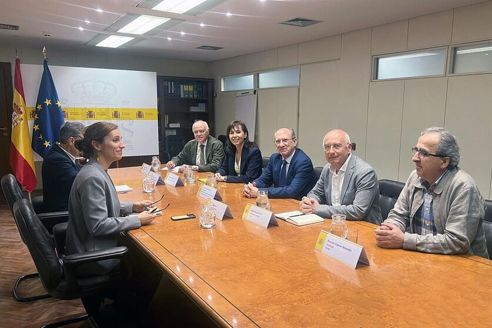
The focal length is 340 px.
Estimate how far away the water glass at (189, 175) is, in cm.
319.9
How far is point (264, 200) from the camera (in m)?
2.113
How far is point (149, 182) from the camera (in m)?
2.787
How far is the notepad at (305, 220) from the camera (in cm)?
196.8
